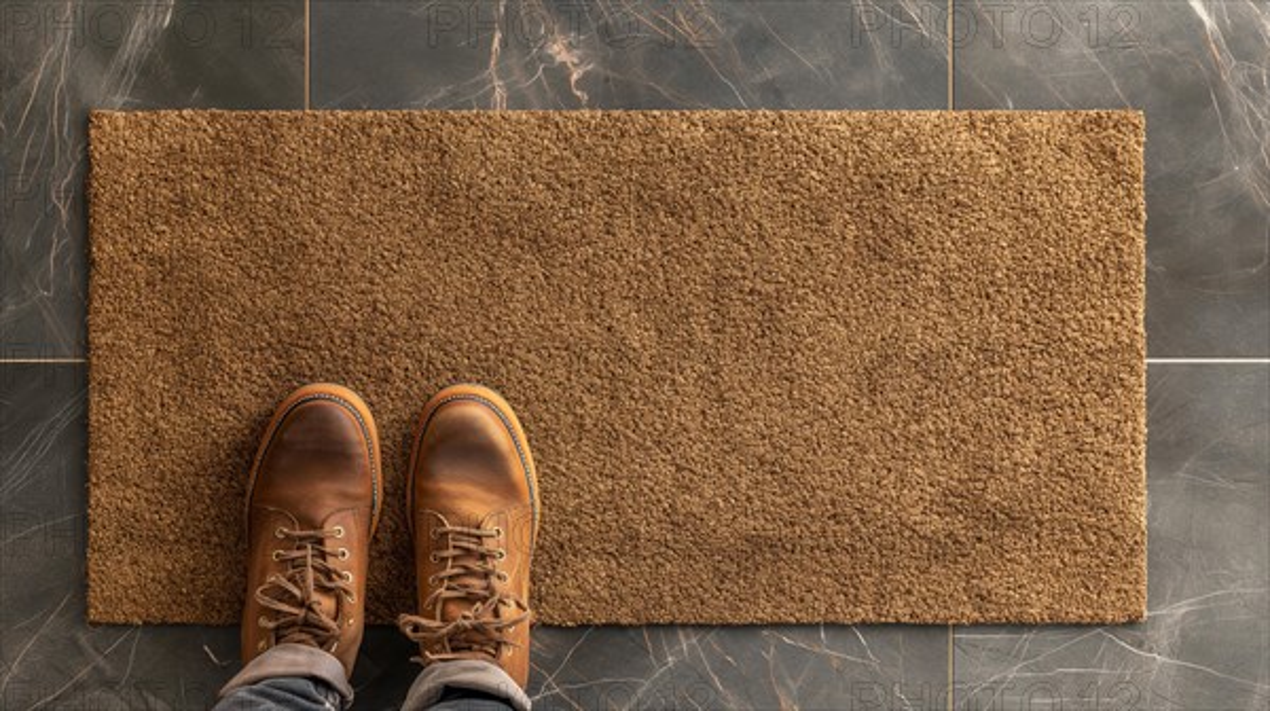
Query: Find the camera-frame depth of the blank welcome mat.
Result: The blank welcome mat lies at roughly 113.4cm from the camera.
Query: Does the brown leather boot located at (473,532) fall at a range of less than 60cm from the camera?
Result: No
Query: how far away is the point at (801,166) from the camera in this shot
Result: The distance from the camera to the point at (801,166) is 113.6cm.
